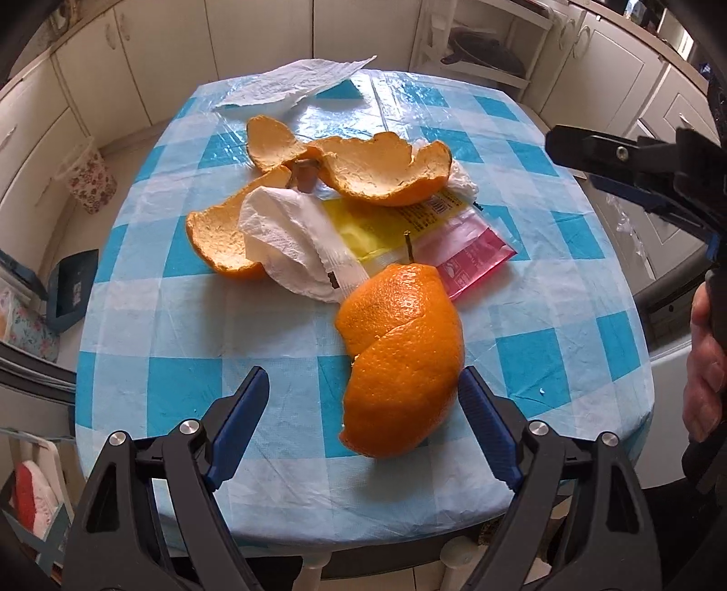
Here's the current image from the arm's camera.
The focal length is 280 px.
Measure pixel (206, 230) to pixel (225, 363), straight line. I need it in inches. Roughly 3.3 inches
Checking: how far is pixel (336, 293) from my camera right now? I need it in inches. Roughly 6.2 inches
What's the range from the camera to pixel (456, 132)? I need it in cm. Roughly 25.4 centimeters
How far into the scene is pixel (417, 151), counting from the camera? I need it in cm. Roughly 19.9 centimeters
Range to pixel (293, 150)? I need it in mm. Roughly 212 millimeters
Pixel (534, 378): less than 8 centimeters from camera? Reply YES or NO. NO
